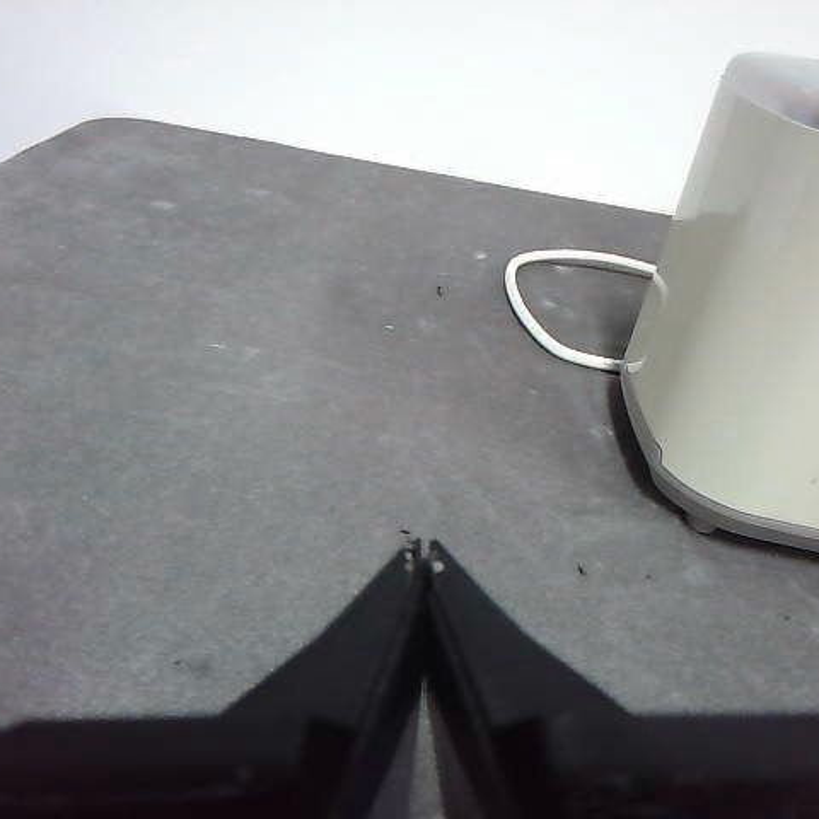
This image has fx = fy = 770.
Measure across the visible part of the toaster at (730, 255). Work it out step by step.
True span ≈ 20.2 cm
Endpoints: (730, 62), (730, 531)
Apparent span = 531 - 62 = 469 px
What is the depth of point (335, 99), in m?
0.73
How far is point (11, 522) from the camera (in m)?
0.29
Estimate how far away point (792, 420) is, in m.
0.30
